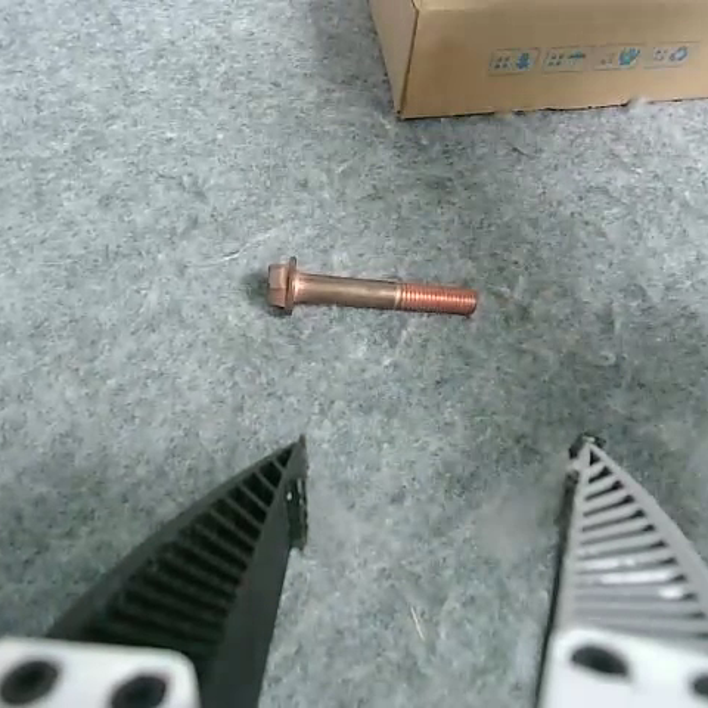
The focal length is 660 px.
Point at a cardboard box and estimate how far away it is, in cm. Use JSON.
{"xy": [584, 59], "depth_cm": 27.0}
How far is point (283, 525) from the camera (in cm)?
12.0
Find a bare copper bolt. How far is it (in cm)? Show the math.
Pixel: (369, 291)
Edges: (267, 284), (472, 289)
Apparent size = √((472 − 267)² + (289 − 284)²) = 205 px
True size ≈ 7.3 cm
Distance = focal length × true size / apparent size = 660 × 7.3 / 205 = 23.5 cm
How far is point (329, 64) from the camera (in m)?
0.30
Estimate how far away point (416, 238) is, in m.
0.26
